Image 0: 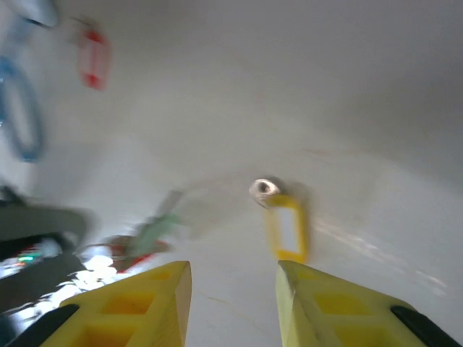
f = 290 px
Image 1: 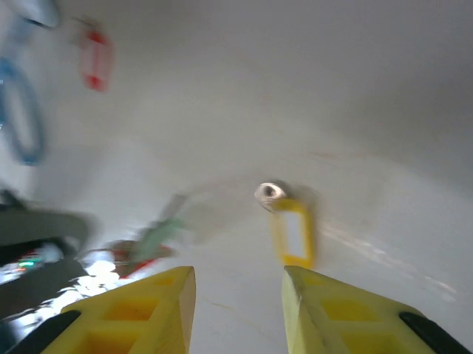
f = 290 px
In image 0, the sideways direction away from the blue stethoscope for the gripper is right.
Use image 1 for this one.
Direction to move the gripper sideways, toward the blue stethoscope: left.
